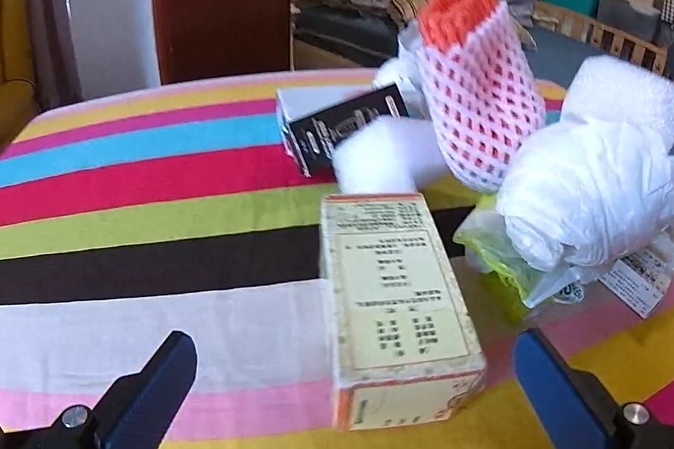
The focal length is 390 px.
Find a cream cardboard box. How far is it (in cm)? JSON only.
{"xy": [399, 310], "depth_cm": 13.7}
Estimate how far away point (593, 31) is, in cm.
255.1
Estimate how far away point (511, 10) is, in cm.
178.9
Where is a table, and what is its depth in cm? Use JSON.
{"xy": [109, 253], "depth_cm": 21.3}
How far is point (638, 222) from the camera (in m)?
0.12
